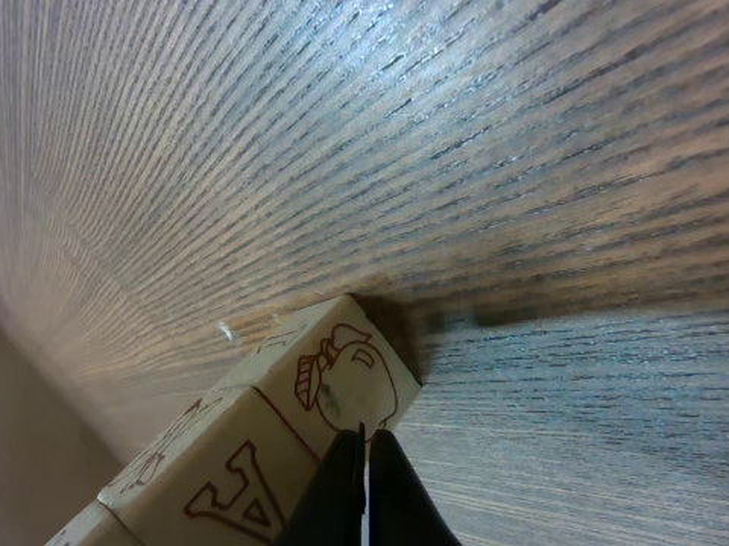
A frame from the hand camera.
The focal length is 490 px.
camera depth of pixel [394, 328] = 0.11 m
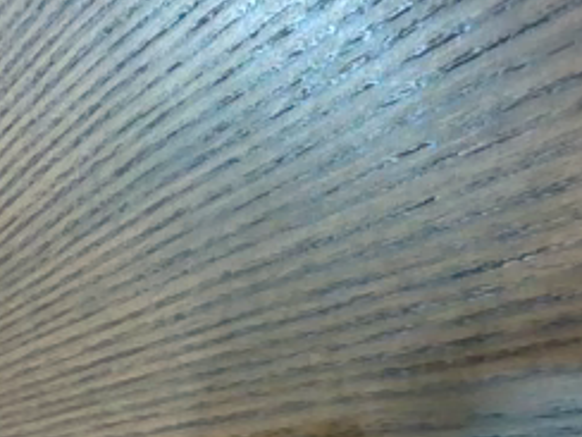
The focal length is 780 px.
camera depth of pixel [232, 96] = 0.10 m
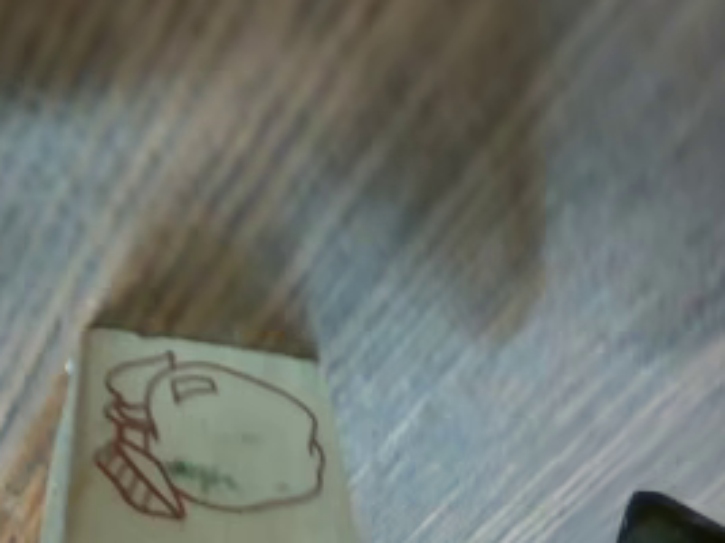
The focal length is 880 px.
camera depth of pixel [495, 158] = 0.10 m
